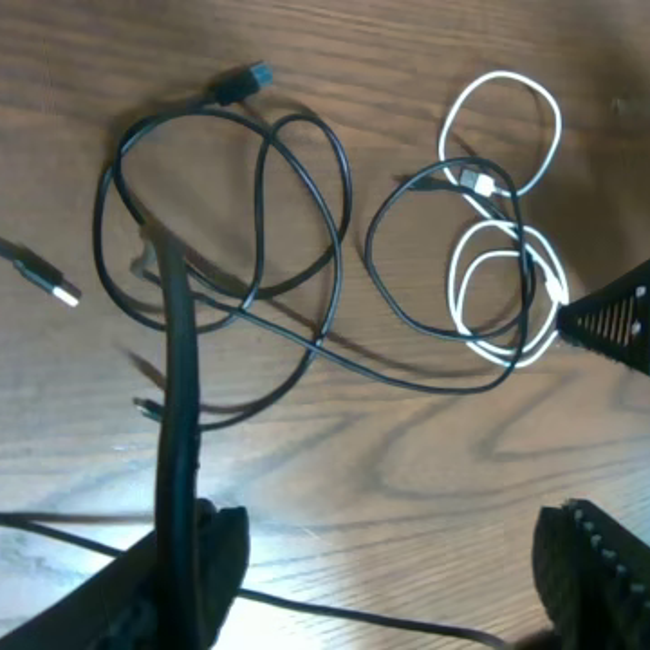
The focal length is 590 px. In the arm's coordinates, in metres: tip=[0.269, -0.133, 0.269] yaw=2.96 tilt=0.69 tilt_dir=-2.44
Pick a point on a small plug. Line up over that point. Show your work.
Small plug: pixel (46, 277)
Spot straight below the gripper: (169, 406)
Error right in the image ≈ -0.065 m
Error up in the image ≈ 0.070 m
Image right, in the arm's axes = (cos(yaw), sin(yaw)) = (cos(2.96), sin(2.96)) = (-0.984, 0.181)
Image up, in the arm's axes = (-sin(yaw), cos(yaw)) = (-0.181, -0.984)
Move = error right * image right + error up * image up = -0.065 * (-0.984, 0.181) + 0.070 * (-0.181, -0.984) = (0.051, -0.081) m
Target = tip + move = (0.269, -0.133) + (0.051, -0.081) = (0.320, -0.214) m
Length of the move = sqrt(0.051^2 + (-0.081)^2) = 0.096 m
Lined up before the move (within 0.02 m)? 0.096 >= 0.02, so no
